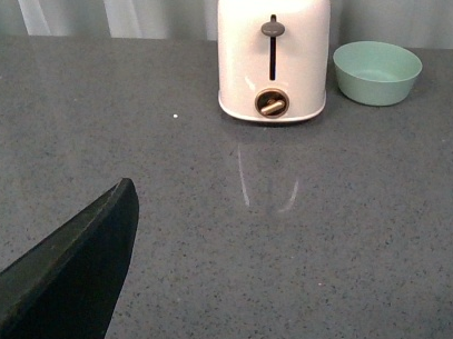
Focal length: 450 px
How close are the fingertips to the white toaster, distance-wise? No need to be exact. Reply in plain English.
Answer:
The white toaster lies roughly 36 centimetres from the fingertips.
